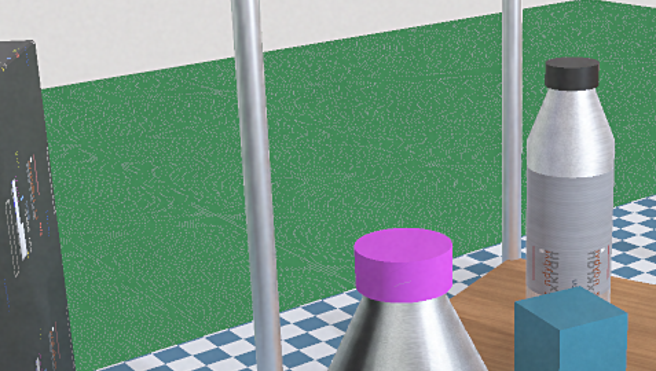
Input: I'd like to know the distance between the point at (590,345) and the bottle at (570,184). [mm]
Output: roughly 105 millimetres
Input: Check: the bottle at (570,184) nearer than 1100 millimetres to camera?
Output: Yes
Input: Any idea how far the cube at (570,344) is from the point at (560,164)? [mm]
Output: approx 116 millimetres
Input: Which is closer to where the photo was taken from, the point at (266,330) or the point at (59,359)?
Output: The point at (59,359) is closest.
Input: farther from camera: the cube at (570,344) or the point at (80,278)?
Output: My answer is the point at (80,278).
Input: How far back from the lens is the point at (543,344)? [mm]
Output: Approximately 584 millimetres.
